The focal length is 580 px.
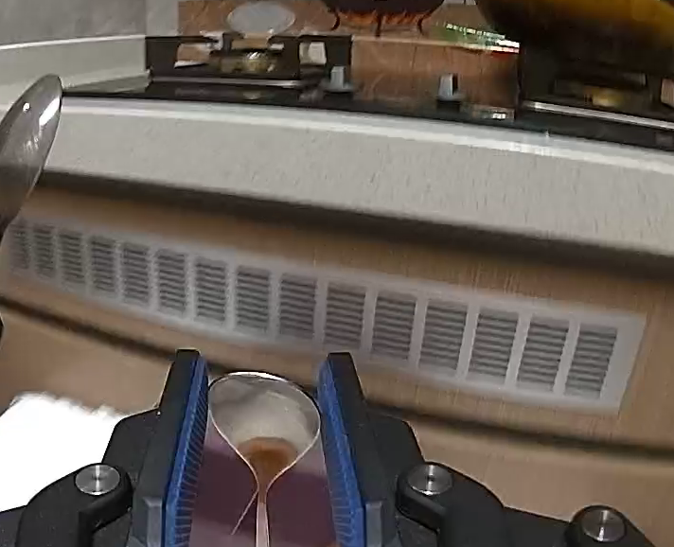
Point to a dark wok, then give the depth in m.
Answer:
(589, 4), 0.444 m

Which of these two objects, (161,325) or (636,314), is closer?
(636,314)

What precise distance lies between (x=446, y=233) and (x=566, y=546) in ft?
1.03

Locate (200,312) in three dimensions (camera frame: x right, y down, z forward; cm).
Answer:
(-11.1, 3.3, 46.7)

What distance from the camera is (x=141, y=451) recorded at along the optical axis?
0.09 meters

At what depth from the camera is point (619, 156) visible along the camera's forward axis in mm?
311

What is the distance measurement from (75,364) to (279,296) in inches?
10.23

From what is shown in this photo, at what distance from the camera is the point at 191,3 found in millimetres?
931

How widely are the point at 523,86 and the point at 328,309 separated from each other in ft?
1.01

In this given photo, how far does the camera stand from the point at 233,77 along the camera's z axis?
610 millimetres

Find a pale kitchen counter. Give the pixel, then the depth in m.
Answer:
[362, 150], 0.354 m

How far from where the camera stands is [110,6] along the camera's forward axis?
0.87 meters

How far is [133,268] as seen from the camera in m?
0.47

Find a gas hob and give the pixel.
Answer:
(418,103)

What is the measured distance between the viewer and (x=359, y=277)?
1.352 ft

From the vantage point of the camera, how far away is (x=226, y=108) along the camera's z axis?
1.253 feet

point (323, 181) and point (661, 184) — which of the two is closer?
point (661, 184)

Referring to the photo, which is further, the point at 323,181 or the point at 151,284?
the point at 151,284

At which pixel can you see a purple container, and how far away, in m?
(229, 530), 0.331 m

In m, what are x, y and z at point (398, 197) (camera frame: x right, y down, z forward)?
(0.038, -0.047, 0.358)

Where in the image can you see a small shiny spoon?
(264, 416)

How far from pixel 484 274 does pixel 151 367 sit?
311 millimetres
